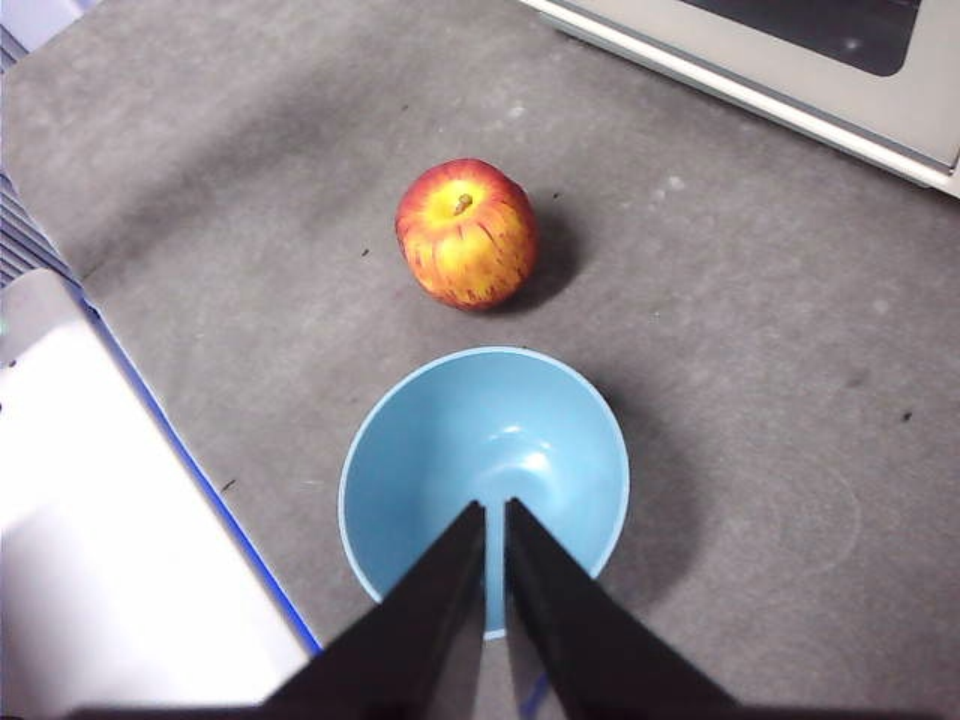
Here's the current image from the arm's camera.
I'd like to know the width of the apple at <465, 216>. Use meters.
It's about 0.067 m across.

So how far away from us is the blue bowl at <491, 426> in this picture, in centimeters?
Its depth is about 33.0 cm.

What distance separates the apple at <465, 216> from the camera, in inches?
Depth: 13.1 in.

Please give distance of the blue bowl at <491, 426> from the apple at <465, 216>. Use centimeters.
Around 10.4 cm.

